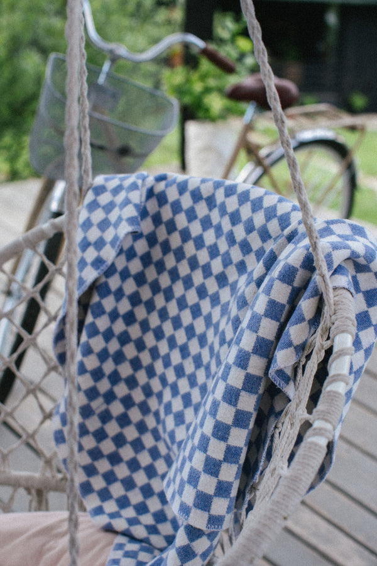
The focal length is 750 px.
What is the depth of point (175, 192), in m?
1.374
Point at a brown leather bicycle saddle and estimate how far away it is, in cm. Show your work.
Position in the image: (259, 91)
Edge pixels: (226, 88), (299, 93)
Size in the image = √((299 − 226)² + (93 − 88)²) = 73 px
Actual size ≈ 22.2 cm
Depth = focal length × actual size ÷ size in the image = 750 × 22.2 ÷ 73 = 228.1 cm
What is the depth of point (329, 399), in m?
1.133
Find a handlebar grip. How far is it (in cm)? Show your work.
Position in the image: (218, 59)
Edge pixels: (203, 48), (234, 70)
Size in the image = √((234 − 203)² + (70 − 48)²) = 38 px
Actual size ≈ 10.7 cm
Depth = focal length × actual size ÷ size in the image = 750 × 10.7 ÷ 38 = 211.2 cm
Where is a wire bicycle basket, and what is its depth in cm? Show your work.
Position in the image: (102, 121)
Edge pixels: (33, 124), (176, 118)
Size in the image = √((176 − 33)² + (124 − 118)²) = 143 px
Actual size ≈ 34.9 cm
Depth = focal length × actual size ÷ size in the image = 750 × 34.9 ÷ 143 = 183.0 cm
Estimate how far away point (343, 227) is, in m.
1.235
